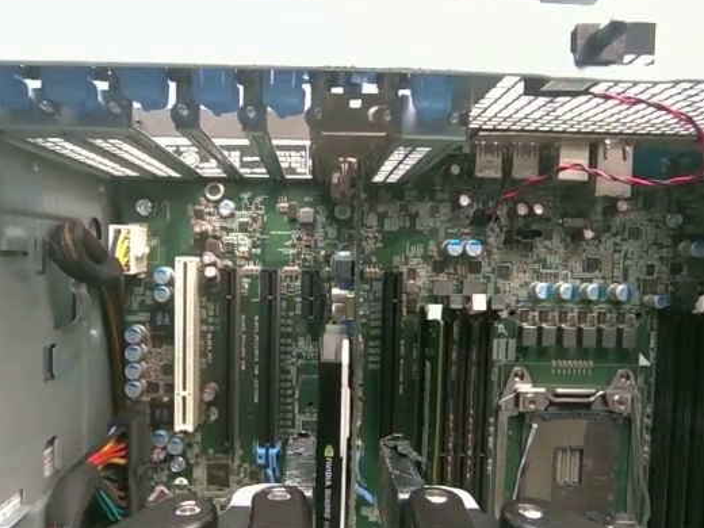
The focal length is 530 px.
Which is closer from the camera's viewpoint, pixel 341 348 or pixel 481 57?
pixel 481 57

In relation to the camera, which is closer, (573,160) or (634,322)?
(573,160)

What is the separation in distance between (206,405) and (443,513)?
0.193 m

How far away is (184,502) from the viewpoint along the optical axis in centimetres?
9.7

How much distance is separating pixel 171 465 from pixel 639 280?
0.260 metres

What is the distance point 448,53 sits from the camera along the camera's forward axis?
122 millimetres

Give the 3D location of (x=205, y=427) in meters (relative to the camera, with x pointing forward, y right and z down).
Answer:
(0.267, -0.076, 0.084)

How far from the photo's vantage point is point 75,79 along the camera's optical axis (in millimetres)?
144

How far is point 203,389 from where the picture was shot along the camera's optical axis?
0.263 meters

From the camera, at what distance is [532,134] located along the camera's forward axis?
0.798 ft

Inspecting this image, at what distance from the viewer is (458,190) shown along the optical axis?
27.4cm

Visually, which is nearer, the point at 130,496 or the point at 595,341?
the point at 130,496

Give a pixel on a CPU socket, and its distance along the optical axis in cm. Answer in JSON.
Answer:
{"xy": [567, 460], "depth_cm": 27.9}

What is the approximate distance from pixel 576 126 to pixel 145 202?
203mm

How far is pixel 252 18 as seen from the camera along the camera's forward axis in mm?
119

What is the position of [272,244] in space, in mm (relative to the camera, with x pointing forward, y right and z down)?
(270, -40, -10)

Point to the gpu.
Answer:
[333,460]

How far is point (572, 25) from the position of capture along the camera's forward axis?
125 millimetres
